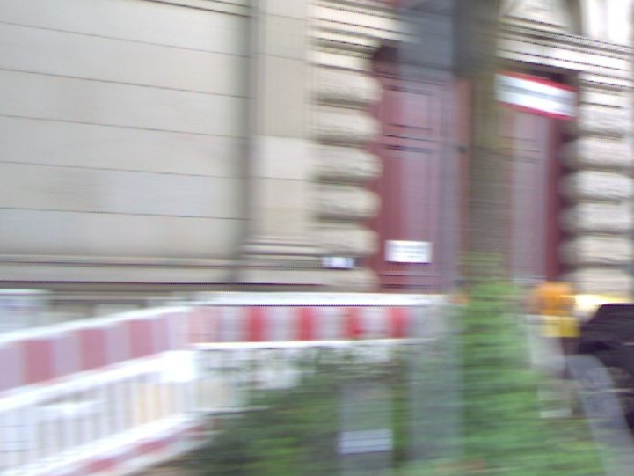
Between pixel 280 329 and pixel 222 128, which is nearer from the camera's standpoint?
pixel 280 329

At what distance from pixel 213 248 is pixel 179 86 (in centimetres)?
158

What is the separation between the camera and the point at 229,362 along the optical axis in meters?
6.45

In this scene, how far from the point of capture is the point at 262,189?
9225 millimetres

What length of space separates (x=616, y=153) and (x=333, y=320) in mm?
5514

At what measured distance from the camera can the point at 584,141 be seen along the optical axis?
10.7 metres

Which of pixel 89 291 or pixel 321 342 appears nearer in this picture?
pixel 321 342

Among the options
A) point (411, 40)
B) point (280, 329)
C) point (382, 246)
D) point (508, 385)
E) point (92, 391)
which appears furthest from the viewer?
point (382, 246)

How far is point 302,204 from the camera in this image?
945 centimetres

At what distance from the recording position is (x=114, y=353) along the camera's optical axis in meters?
5.86

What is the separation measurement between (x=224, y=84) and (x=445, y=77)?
6.12m

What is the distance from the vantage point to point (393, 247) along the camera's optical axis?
10258 millimetres

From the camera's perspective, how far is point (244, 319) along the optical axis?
6.65 m

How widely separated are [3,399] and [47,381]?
308 millimetres

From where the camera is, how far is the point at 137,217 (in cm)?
904

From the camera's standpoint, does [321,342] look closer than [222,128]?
Yes

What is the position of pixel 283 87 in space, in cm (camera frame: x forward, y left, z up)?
(932, 31, 149)

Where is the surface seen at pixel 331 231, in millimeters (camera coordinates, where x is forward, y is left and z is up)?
(9540, -175, 63)

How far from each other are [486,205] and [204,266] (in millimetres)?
5312

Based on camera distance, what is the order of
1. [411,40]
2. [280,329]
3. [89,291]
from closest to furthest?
[411,40], [280,329], [89,291]

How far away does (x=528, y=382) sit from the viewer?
471 cm

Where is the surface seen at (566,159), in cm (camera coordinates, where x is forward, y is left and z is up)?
(1064, -313, 97)

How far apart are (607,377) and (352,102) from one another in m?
4.09
